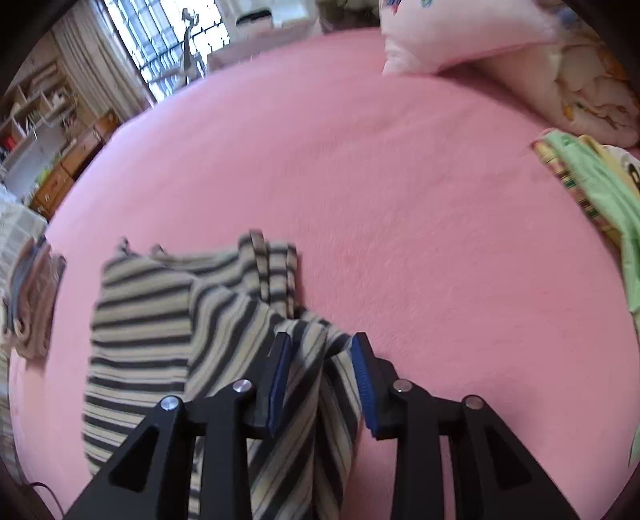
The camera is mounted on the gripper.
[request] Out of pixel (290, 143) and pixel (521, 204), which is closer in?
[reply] pixel (521, 204)
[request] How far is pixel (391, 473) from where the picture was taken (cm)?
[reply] around 10.4 centimeters
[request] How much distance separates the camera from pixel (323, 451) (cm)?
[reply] around 11.0 centimeters
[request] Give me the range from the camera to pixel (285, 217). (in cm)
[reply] around 20.8 centimeters
